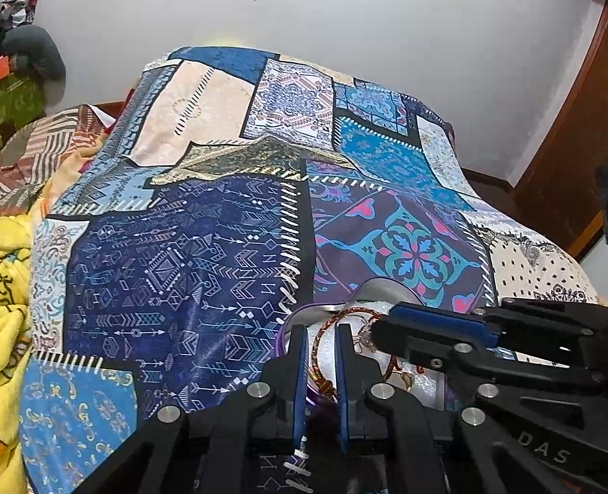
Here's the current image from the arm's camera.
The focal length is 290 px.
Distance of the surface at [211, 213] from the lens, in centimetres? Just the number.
22.2
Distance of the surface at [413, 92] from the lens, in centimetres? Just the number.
134.3
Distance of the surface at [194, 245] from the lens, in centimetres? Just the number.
19.9
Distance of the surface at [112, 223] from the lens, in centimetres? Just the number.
22.9
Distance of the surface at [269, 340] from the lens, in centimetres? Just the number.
16.9
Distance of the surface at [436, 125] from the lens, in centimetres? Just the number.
69.2
